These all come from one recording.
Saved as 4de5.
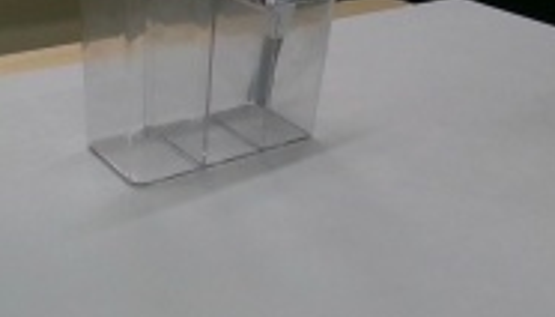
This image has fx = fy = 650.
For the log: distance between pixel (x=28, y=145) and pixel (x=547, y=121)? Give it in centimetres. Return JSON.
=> {"answer_cm": 33.8}
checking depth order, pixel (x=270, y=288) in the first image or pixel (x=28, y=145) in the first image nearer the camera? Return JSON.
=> {"answer": "pixel (x=270, y=288) in the first image"}
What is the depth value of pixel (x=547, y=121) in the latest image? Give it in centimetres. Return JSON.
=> {"answer_cm": 46.3}
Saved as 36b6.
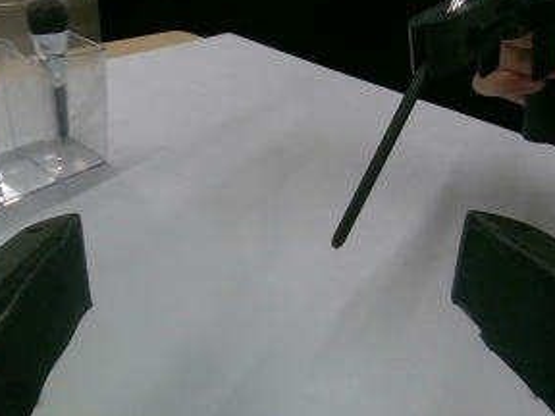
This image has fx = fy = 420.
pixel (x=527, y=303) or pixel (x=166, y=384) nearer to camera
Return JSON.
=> {"answer": "pixel (x=527, y=303)"}
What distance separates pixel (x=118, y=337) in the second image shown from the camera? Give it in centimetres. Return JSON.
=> {"answer_cm": 19.0}
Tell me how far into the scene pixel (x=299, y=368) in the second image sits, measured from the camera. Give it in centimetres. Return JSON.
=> {"answer_cm": 20.1}
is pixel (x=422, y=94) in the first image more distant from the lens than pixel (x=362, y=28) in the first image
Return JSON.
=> {"answer": false}
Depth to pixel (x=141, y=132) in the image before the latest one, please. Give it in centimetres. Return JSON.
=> {"answer_cm": 31.5}
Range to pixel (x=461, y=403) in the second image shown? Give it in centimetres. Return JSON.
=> {"answer_cm": 20.7}
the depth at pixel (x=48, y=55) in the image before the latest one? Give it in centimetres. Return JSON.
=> {"answer_cm": 54.6}
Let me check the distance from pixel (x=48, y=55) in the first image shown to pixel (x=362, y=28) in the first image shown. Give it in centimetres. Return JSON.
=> {"answer_cm": 28.0}
